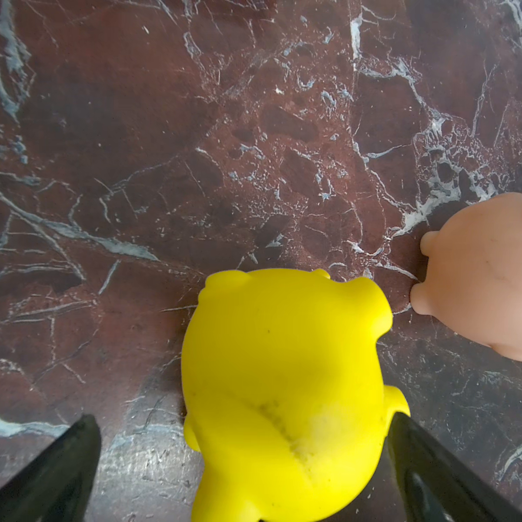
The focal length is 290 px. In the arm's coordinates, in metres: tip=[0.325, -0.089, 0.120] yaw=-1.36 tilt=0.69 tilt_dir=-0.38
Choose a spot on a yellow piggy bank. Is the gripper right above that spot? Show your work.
Yellow piggy bank: at (291, 406)
Where the gripper would land: (214, 397)
Offset right in the image ~ 0.024 m
Offset up in the image ~ -0.001 m
Image right, in the arm's axes = (cos(yaw), sin(yaw)) = (cos(-1.36), sin(-1.36)) = (0.209, -0.978)
Image up, in the arm's axes = (-sin(yaw), cos(yaw)) = (0.978, 0.209)
Move = offset right * image right + offset up * image up = 0.024 * (0.209, -0.978) + (-0.001) * (0.978, 0.209) = (0.004, -0.024) m
New position = tip + move = (0.325, -0.089) + (0.004, -0.024) = (0.329, -0.113) m
Distance to move = sqrt(0.004**2 + (-0.024)**2) = 0.024 m
Lined up (within 0.02 m)? 0.024 >= 0.02, so no
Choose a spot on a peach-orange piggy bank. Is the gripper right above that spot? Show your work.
Peach-orange piggy bank: at (520, 262)
Where the gripper would land: (214, 397)
Offset right in the image ~ 0.218 m
Offset up in the image ~ 0.058 m
Image right, in the arm's axes = (cos(yaw), sin(yaw)) = (cos(-1.36), sin(-1.36)) = (0.209, -0.978)
Image up, in the arm's axes = (-sin(yaw), cos(yaw)) = (0.978, 0.209)
Move = offset right * image right + offset up * image up = 0.218 * (0.209, -0.978) + 0.058 * (0.978, 0.209) = (0.102, -0.201) m
New position = tip + move = (0.325, -0.089) + (0.102, -0.201) = (0.427, -0.290) m
Distance to move = sqrt(0.102**2 + (-0.201)**2) = 0.225 m
Lined up (within 0.02 m)? 0.225 >= 0.02, so no
